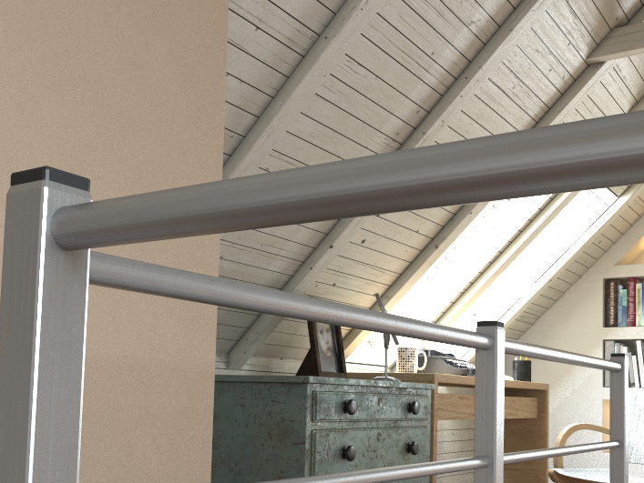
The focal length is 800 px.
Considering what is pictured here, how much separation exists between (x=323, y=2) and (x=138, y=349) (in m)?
1.00

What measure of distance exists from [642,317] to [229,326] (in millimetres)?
2548

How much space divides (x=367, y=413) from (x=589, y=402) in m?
2.30

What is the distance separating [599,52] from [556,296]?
1891 millimetres

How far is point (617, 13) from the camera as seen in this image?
2.74 meters

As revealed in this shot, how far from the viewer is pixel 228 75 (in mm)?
1904

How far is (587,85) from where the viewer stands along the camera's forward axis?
287cm

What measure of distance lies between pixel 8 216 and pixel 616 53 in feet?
8.80

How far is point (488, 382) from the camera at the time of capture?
1127 mm

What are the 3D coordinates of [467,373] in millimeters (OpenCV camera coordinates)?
(584, 529, 3185)

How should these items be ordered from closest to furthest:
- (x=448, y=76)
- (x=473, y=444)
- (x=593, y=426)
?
(x=448, y=76)
(x=593, y=426)
(x=473, y=444)

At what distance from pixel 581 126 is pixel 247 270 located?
2.24m

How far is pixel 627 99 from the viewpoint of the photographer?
323cm

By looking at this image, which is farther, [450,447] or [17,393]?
[450,447]

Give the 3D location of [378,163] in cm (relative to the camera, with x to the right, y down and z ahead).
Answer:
(2, -3, 31)

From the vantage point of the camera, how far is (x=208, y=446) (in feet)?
4.72

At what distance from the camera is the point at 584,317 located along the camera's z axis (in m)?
4.37

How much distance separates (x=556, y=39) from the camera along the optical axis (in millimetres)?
2634

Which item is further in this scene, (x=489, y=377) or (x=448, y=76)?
(x=448, y=76)

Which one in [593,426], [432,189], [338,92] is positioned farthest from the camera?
[593,426]

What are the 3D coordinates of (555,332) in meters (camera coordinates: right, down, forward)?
(1.29, 0.51, 4.44)

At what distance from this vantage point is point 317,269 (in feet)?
8.68

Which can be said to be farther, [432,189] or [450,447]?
[450,447]
